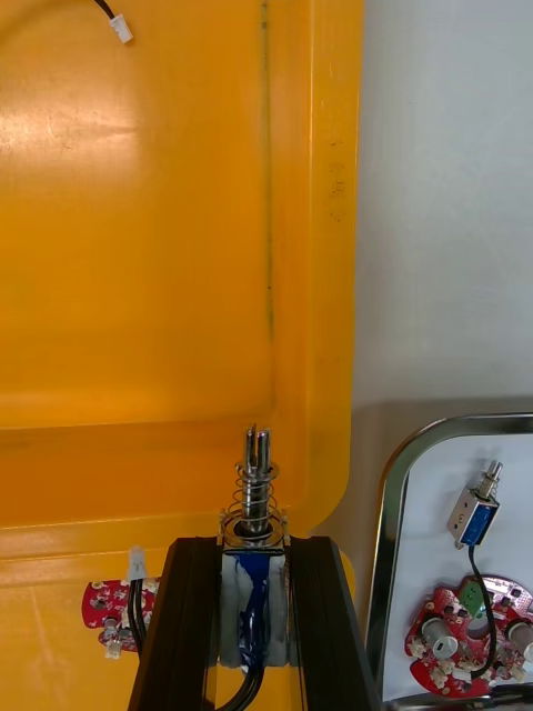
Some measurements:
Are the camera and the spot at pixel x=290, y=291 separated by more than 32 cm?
no
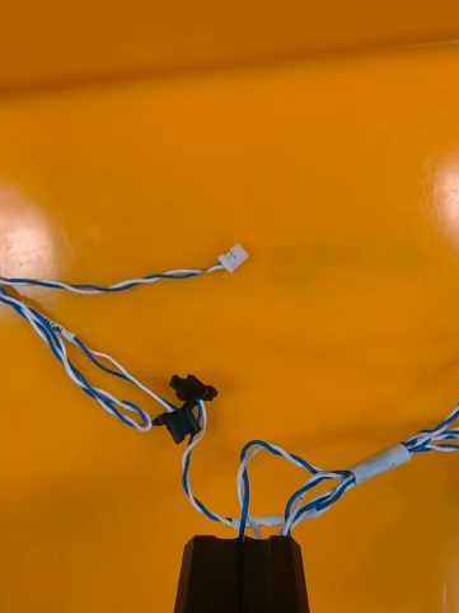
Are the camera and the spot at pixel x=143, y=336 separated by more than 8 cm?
yes
